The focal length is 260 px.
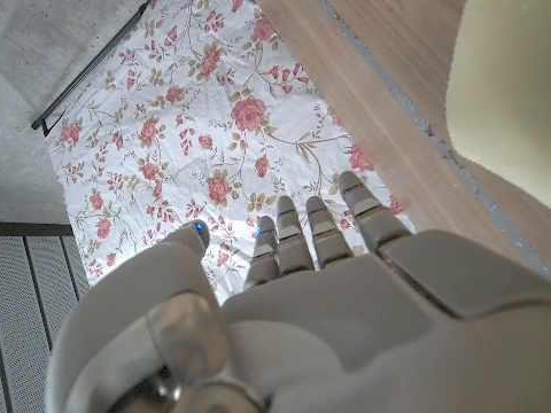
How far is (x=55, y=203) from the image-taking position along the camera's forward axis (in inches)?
48.92

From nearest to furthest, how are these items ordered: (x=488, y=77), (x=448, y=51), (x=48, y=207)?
(x=488, y=77) < (x=448, y=51) < (x=48, y=207)

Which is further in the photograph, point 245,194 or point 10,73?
point 10,73

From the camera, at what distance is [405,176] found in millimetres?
370

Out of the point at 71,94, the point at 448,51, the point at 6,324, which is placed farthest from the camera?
the point at 6,324

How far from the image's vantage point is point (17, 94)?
0.76 metres

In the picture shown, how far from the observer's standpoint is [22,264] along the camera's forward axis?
1.11m

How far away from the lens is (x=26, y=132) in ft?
2.86

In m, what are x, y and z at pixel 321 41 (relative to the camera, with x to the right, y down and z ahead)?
(0.058, -0.201, 0.357)

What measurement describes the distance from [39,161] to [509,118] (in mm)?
1440

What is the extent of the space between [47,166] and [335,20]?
1.34 meters

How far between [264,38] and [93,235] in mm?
700

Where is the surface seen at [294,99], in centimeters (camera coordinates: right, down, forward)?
(3.6, -21.1, 56.6)

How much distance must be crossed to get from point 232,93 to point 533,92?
1.919 feet

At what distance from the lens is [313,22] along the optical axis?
1.135 ft

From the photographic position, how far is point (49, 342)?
1.07m

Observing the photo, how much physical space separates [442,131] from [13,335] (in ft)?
5.23

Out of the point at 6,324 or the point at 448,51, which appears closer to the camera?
the point at 448,51

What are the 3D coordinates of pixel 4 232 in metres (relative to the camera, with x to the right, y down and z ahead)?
(-1.385, 0.120, 1.113)

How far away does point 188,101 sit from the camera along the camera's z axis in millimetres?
651

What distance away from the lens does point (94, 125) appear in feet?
2.46

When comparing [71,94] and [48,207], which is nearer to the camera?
[71,94]

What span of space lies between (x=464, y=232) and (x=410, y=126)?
0.12 m
